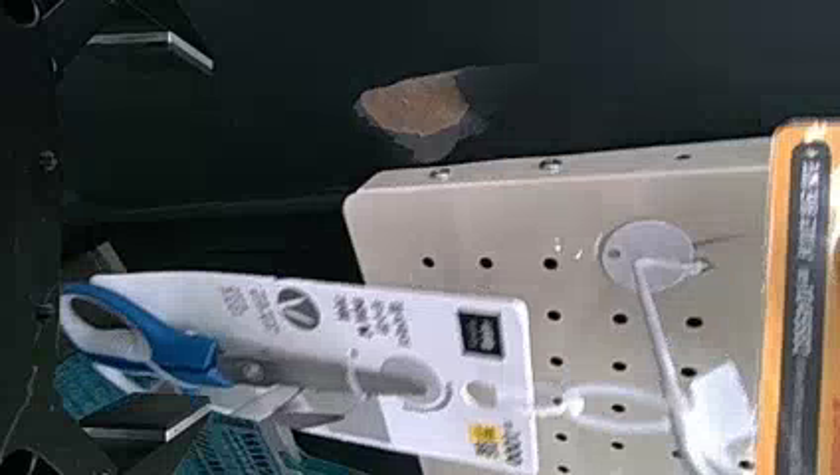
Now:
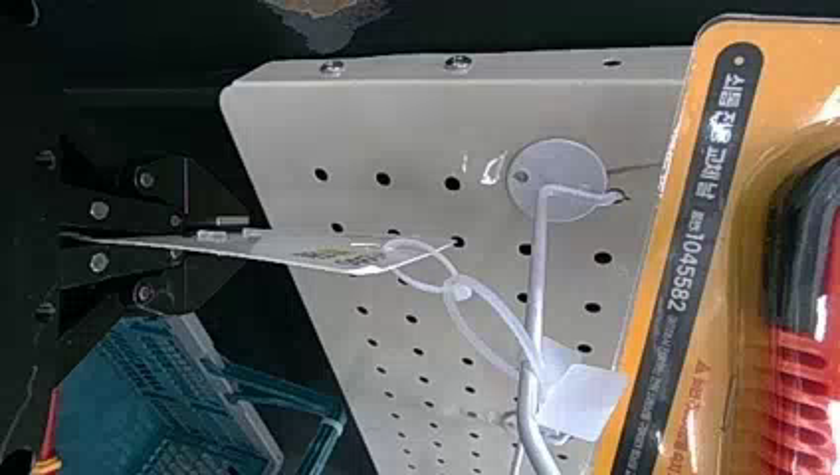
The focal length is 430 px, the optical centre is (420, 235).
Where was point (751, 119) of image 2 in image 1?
[832, 197]
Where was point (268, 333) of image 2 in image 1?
hidden
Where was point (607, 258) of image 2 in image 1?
[698, 321]
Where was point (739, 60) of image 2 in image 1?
[811, 153]
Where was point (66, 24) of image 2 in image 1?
[205, 154]
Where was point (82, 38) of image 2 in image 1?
[215, 163]
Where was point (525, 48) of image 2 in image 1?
[602, 149]
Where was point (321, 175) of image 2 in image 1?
[429, 262]
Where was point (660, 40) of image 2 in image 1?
[718, 136]
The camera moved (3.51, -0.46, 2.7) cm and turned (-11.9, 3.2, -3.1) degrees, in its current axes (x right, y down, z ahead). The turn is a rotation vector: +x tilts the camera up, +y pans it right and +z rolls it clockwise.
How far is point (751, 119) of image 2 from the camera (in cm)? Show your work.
Same point in image 1: (832, 197)
Lens distortion: small
Corrected for the turn = (832, 197) rotated by (11.9, -3.2, 3.1) degrees = (805, 130)
Parallax in x = 805 − 751 = 54 px
Pixels from centre = 805 − 420 = 385 px
Depth = (focal length × move right − pixels from centre × move ahead) ÷ parallax = (430 × 3.51 − 385 × 2.7) ÷ 54 = (1509.3 − 1039.5) ÷ 54 = 469.8 ÷ 54 = 8.7 cm
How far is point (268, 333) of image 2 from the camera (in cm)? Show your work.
Same point in image 1: hidden, so can't triangulate
Depth by eye ≈ 31.4 cm
